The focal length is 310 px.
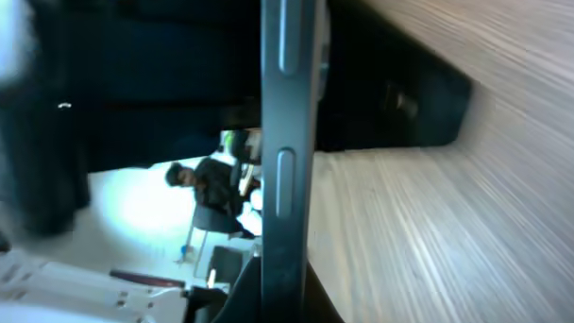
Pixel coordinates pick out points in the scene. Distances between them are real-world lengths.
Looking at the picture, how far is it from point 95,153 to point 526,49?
0.244m

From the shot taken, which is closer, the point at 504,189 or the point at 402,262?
the point at 504,189

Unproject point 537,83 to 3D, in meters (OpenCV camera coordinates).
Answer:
(0.149, -0.046, 0.182)

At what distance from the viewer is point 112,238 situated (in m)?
3.066

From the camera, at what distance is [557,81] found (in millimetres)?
172

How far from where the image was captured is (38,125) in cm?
8.1

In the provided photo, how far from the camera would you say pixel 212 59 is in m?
0.112

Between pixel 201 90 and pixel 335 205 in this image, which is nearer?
pixel 201 90

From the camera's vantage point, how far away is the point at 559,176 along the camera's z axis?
0.524 feet

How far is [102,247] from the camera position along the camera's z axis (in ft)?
9.904

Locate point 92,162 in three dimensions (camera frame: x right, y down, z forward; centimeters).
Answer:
(-6.2, 0.0, 9.6)

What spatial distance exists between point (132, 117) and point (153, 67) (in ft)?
0.059

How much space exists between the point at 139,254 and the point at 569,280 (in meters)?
3.448

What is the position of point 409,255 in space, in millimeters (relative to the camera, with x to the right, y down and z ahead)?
(101, 78, 255)

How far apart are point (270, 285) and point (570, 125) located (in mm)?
184

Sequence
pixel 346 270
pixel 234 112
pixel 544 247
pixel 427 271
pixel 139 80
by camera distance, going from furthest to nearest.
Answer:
pixel 346 270, pixel 427 271, pixel 544 247, pixel 234 112, pixel 139 80

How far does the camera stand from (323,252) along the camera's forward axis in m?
0.424

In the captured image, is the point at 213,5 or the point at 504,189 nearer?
the point at 213,5

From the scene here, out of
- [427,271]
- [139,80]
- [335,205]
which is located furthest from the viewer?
[335,205]

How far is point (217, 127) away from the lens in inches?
4.66

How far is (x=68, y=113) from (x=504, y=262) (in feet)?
0.727

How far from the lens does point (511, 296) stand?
0.169 meters

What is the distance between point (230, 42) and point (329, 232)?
344 mm
